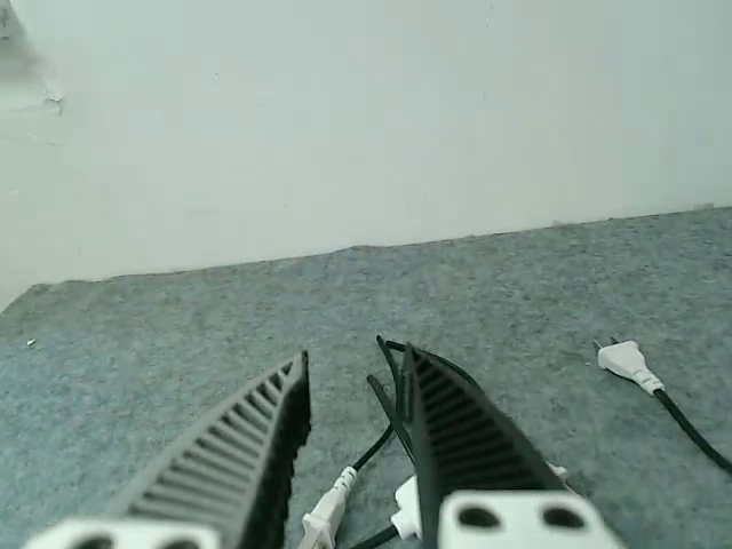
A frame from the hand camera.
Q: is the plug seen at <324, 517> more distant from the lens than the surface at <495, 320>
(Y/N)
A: N
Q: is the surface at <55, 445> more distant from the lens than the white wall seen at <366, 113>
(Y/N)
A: N
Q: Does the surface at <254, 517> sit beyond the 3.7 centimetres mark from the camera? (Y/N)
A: Y
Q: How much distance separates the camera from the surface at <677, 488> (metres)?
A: about 0.242 metres
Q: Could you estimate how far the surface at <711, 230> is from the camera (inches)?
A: about 16.0 inches
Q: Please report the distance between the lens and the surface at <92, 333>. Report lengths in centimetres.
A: about 46.4 centimetres
